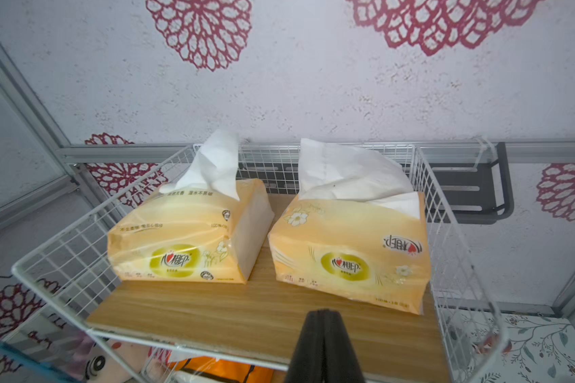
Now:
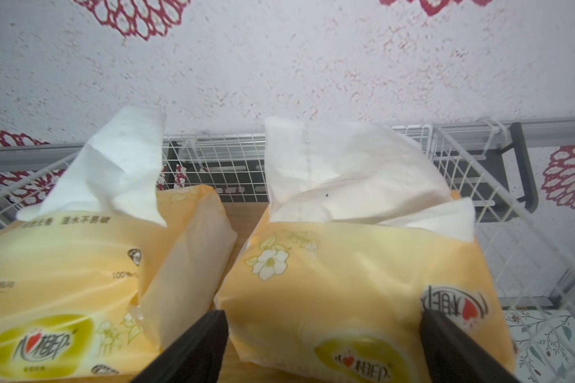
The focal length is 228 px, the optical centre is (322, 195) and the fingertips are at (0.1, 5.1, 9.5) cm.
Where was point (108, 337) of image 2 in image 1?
[208, 258]
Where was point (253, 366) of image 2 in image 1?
[285, 284]
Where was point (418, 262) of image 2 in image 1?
[383, 222]
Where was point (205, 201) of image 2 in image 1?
[258, 189]
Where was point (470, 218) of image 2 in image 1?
[416, 204]
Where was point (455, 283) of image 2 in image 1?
[405, 236]
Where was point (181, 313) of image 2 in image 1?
[246, 250]
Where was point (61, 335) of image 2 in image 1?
[184, 255]
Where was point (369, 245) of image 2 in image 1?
[355, 212]
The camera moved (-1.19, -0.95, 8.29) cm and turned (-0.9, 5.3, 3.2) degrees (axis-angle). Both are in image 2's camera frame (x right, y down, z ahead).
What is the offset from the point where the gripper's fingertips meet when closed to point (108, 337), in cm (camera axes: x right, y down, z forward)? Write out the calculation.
Same point in image 1: (208, 258)
Lens distortion: small
Without the rotation = (208, 258) rotated by (0.9, -5.3, -3.2) degrees = (185, 264)
Shift in x = 185 - 108 = 77 px
Pixels from centre = 185 - 322 = -137 px
Depth = (focal length × move right - pixels from centre × move ahead) / shift = (228 × (-1.19) - (-137) × 8.29) / 77 = (-271.32 - (-1135.73)) / 77 = 864.41 / 77 = 11.2 cm
Right of the camera ≈ -10.6 cm
Down from the camera ≈ 6.5 cm
From the fingertips = (right, down, depth) - fingertips = (-10.6, 6.5, 11.2) - (0.1, 5.1, 9.5) = (-10.7, 1.4, 1.7) cm
Would the fingertips close on that exact spot? no
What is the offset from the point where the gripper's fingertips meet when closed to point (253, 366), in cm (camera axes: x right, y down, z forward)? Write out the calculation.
Same point in image 1: (285, 284)
Lens distortion: small
Without the rotation = (285, 284) rotated by (0.9, -5.3, -3.2) degrees = (268, 284)
Shift in y = 284 - 366 = -82 px
Pixels from centre = 284 - 195 = 89 px
Depth = (focal length × move down - pixels from centre × move ahead) / shift = (228 × (-0.95) - 89 × 8.29) / (-82) = (-216.6 - 737.81) / (-82) = -954.41 / (-82) = 11.6 cm
Right of the camera ≈ -3.5 cm
Down from the camera ≈ 8.1 cm
From the fingertips = (right, down, depth) - fingertips = (-3.5, 8.1, 11.6) - (0.1, 5.1, 9.5) = (-3.6, 3.0, 2.1) cm
Would the fingertips close on that exact spot? no
